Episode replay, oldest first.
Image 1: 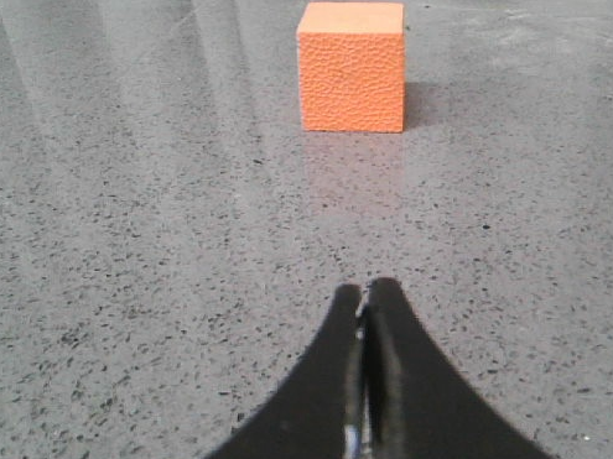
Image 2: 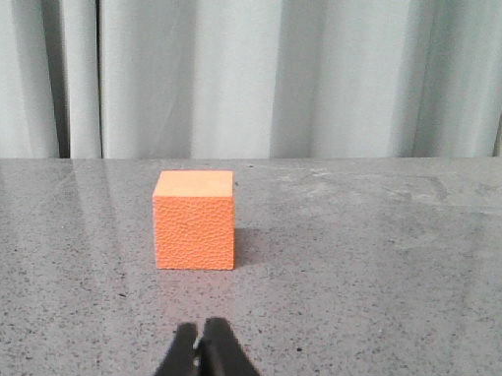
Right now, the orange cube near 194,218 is 24.4 cm from the gripper tips.
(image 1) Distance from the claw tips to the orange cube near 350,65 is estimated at 24.1 cm.
